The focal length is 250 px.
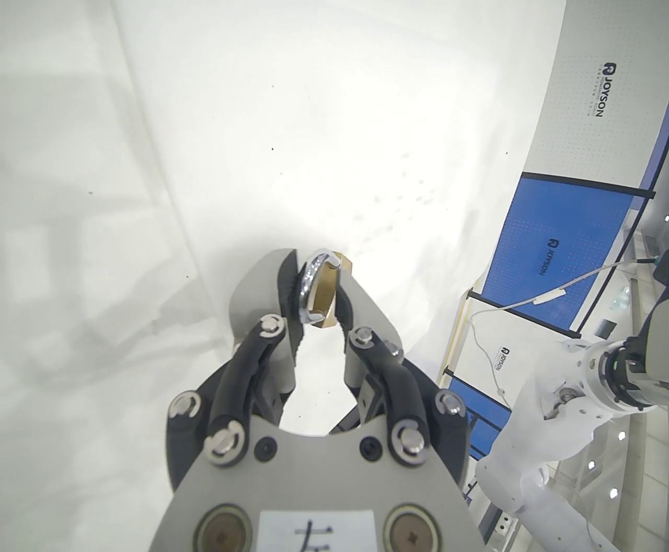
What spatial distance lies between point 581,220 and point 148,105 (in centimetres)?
322.4

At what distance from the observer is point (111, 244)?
3.44 inches

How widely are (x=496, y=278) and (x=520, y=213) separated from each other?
2.568ft

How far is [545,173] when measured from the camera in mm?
2243

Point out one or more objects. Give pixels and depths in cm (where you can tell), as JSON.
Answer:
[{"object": "white counter", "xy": [250, 131], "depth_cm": 10.4}, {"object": "silver shackle", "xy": [309, 278]}, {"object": "brass lock", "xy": [325, 293]}]

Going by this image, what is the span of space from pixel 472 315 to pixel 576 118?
7.860 ft

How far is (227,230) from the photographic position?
0.115 meters

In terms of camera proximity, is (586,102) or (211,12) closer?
(211,12)

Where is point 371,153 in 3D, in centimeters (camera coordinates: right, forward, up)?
(3.0, 15.7, 7.8)

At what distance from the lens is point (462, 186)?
0.278m

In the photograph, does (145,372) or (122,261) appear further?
(145,372)

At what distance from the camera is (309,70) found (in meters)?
0.109

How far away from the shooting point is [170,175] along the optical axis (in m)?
0.091

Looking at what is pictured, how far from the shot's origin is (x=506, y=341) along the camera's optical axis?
304.3 cm

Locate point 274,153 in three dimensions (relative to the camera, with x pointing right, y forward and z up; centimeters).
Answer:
(-2.4, 11.4, 5.7)

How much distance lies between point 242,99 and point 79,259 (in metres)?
0.085

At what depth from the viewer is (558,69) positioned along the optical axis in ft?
6.142

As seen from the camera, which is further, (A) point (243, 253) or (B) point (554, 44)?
(B) point (554, 44)
